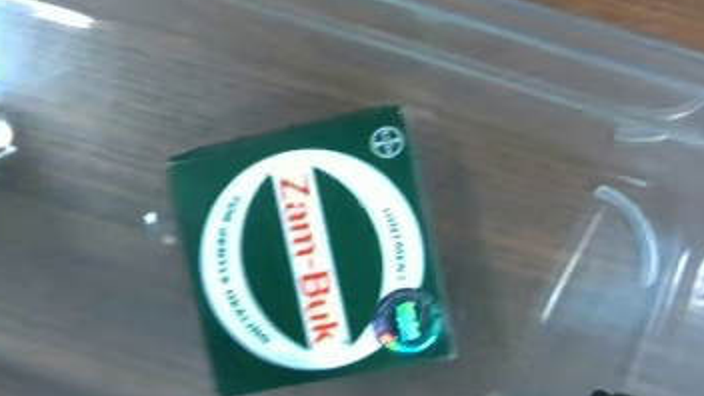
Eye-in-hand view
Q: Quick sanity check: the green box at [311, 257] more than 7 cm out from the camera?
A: yes
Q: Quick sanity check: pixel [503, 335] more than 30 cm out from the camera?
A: no
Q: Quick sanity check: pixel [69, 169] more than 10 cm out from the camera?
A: yes
